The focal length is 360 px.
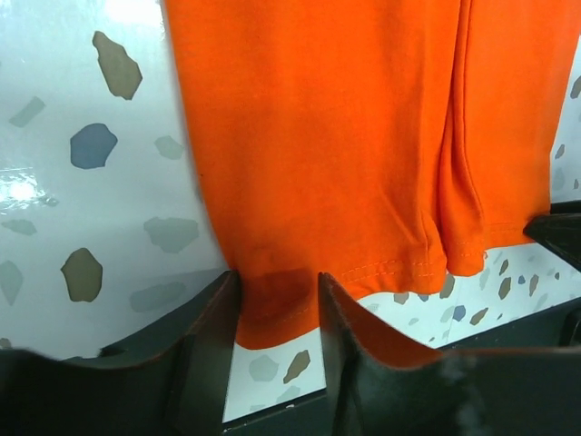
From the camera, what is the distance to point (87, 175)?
0.114 m

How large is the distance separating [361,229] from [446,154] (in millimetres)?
58

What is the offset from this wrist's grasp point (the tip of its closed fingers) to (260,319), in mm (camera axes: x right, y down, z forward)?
(-7, 18, 4)

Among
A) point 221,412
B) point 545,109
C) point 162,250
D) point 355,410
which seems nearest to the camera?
point 355,410

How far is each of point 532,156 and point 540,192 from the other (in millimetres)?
27

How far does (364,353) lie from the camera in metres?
0.069

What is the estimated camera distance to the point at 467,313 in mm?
250

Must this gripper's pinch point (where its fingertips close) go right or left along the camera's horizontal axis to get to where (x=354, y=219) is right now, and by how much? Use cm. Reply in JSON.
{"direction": "right", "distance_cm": 3.5}

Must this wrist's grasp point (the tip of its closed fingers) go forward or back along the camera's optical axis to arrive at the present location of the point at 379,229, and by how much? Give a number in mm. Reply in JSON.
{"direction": "forward", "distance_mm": 22}

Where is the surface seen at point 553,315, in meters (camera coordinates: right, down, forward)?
(0.234, 0.086, 0.319)

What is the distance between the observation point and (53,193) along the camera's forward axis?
111 millimetres

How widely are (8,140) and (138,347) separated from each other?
7.6 cm

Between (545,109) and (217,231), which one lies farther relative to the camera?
(545,109)

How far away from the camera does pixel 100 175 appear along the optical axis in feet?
0.378

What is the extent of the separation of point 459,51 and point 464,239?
90mm

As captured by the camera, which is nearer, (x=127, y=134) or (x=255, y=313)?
(x=127, y=134)

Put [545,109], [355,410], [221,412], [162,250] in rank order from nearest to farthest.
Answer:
[355,410] → [221,412] → [162,250] → [545,109]

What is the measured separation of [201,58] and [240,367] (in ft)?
0.440

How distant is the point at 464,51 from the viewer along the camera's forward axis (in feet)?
0.531

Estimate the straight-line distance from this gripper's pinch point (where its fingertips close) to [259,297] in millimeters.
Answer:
11

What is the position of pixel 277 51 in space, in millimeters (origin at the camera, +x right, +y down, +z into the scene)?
(-7, -60, 126)

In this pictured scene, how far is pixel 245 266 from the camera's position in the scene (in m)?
0.145

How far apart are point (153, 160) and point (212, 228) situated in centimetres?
3.4

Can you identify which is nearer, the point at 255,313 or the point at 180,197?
the point at 180,197

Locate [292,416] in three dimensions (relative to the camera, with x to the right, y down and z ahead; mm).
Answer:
(-2, 108, 194)

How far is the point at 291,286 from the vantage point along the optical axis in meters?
0.155

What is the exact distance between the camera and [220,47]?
11.7cm
